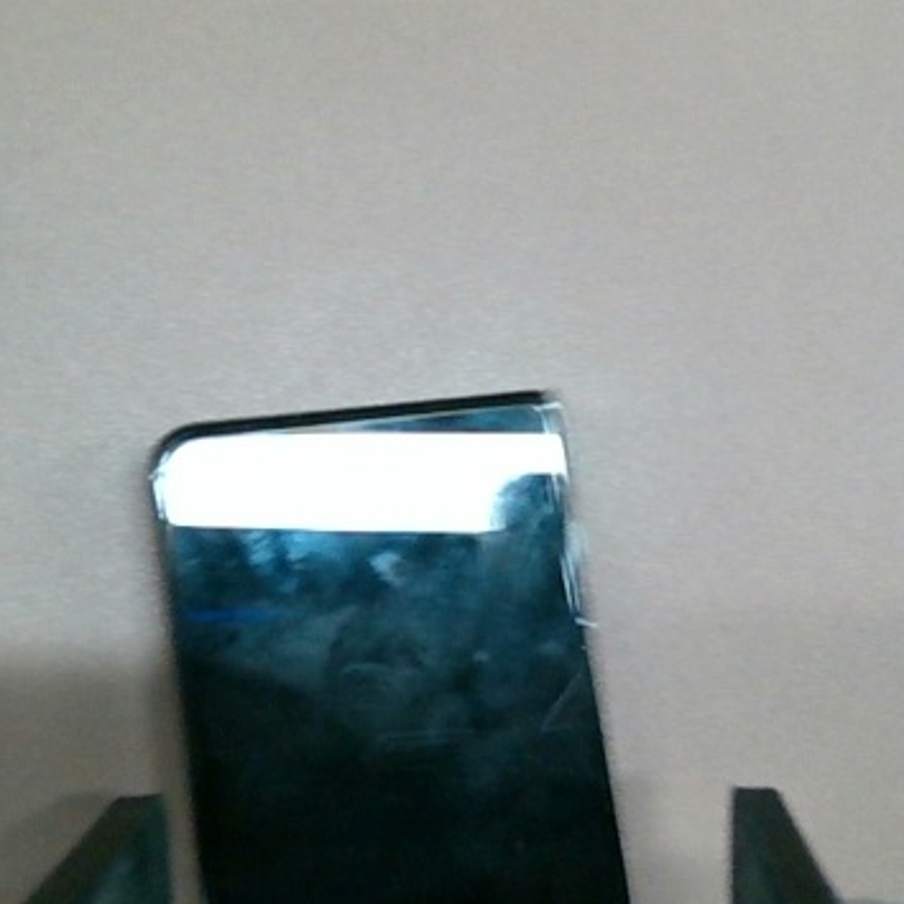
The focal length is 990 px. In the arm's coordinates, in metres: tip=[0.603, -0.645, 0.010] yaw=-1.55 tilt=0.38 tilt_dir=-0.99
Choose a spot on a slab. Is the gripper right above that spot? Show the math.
Slab: at (450, 836)
Where the gripper would land: (440, 801)
Error right in the picture: about 0.002 m
Error up in the picture: about -0.006 m
Picture right, in the arm's axes = (cos(yaw), sin(yaw)) = (cos(-1.55), sin(-1.55)) = (0.021, -1.000)
Picture up, in the arm's axes = (-sin(yaw), cos(yaw)) = (1.000, 0.021)
Move = error right * picture right + error up * picture up = 0.002 * (0.021, -1.000) + (-0.006) * (1.000, 0.021) = (-0.006, -0.002) m
New position = tip + move = (0.603, -0.645) + (-0.006, -0.002) = (0.597, -0.647) m
Length of the move = sqrt((-0.006)^2 + (-0.002)^2) = 0.006 m
Lined up (within 0.02 m)? 0.006 < 0.02, so yes
